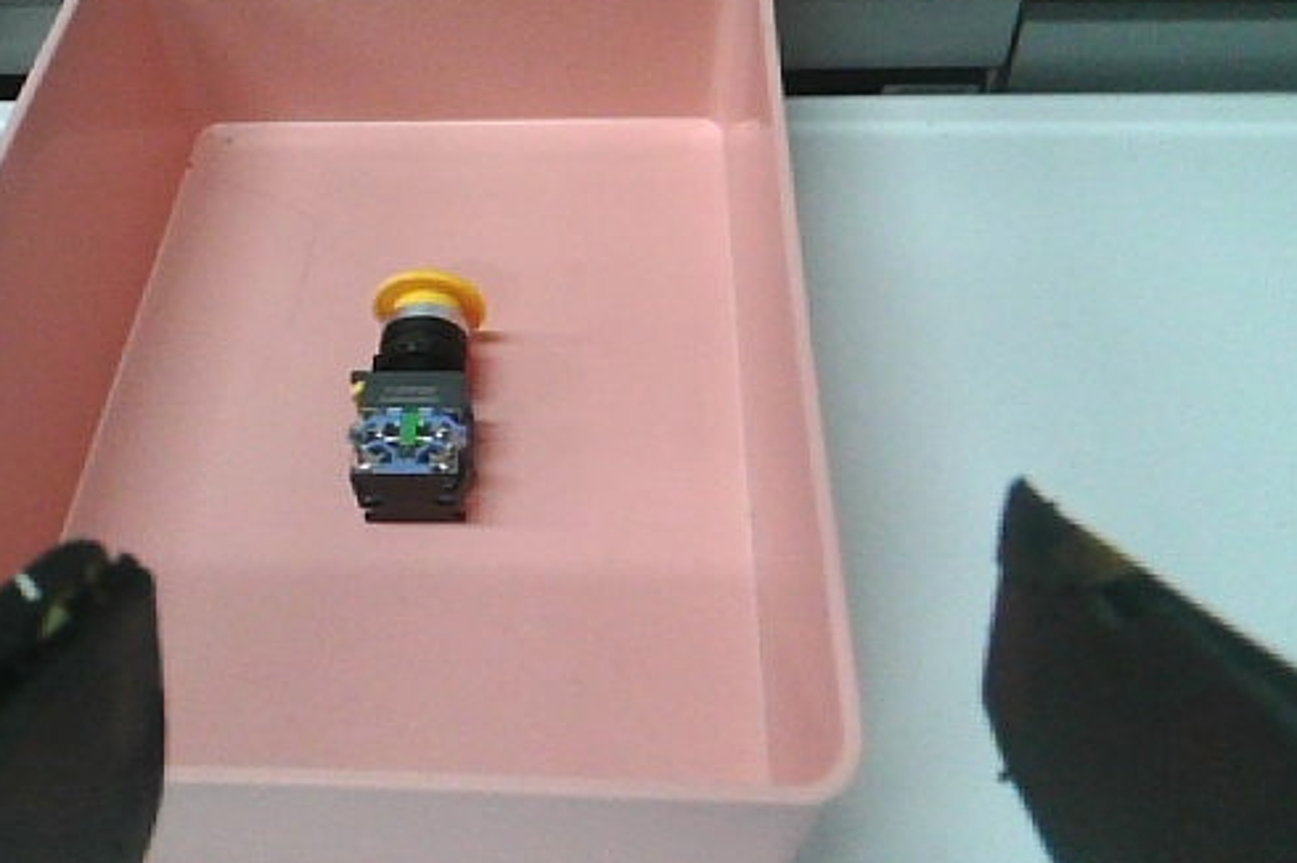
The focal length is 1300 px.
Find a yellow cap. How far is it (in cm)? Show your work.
Position in the image: (414, 287)
Edge pixels: (378, 291), (486, 303)
Span in the image = sqrt((486 - 378)^2 + (303 - 291)^2) = 109 px
Actual span ≈ 3.7 cm
Depth = focal length * actual span / span in the image = 1300 * 3.7 / 109 = 44.1 cm
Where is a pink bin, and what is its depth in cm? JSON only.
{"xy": [578, 694], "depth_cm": 37.3}
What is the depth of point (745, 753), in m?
0.359
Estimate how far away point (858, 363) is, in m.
0.451
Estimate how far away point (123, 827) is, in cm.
11.1
